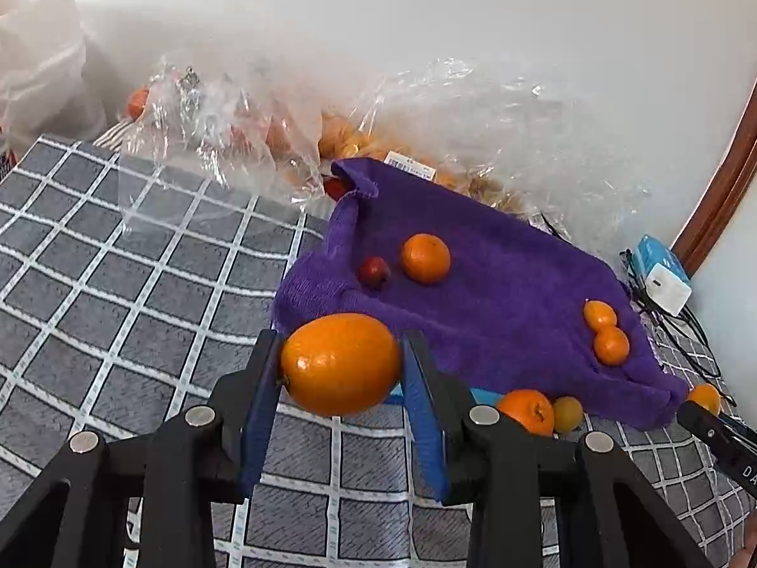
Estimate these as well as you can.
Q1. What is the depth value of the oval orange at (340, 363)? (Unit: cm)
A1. It's about 10.1 cm away.

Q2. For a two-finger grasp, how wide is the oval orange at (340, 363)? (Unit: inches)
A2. Approximately 1.3 in.

